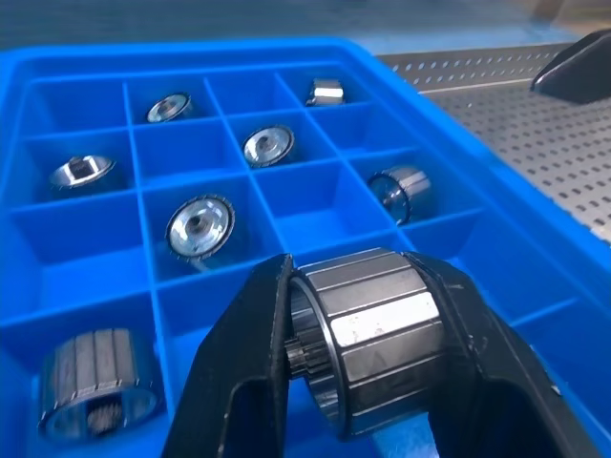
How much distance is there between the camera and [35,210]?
15.4 cm

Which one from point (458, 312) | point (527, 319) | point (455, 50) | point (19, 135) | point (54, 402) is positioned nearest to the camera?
point (458, 312)

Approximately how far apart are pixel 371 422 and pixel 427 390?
12 mm

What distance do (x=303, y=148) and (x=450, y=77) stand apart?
0.825 ft

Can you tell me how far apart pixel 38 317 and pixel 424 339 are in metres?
0.124

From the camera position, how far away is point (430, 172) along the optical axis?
21.9cm

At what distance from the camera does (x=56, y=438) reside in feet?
0.371

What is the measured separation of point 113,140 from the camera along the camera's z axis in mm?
202

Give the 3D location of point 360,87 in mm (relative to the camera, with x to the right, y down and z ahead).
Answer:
(40, -105, 271)

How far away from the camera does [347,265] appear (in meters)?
0.080

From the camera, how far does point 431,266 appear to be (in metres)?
0.078

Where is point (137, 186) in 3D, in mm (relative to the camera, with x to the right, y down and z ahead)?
(-79, -21, 175)

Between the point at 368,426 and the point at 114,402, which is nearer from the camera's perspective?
the point at 368,426

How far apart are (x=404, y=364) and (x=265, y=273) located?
3.2cm

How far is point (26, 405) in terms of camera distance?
0.129 m

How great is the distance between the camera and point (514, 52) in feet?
1.377

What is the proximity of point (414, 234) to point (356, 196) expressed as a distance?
0.040m

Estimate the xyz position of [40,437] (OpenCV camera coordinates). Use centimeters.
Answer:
(-9.0, 7.0, 12.5)

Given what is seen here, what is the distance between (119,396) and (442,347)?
0.101 metres

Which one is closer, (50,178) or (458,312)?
(458,312)

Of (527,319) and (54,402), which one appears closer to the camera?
(54,402)

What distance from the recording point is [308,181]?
0.213 m

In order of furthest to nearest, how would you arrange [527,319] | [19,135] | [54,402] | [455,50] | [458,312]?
1. [455,50]
2. [19,135]
3. [527,319]
4. [54,402]
5. [458,312]
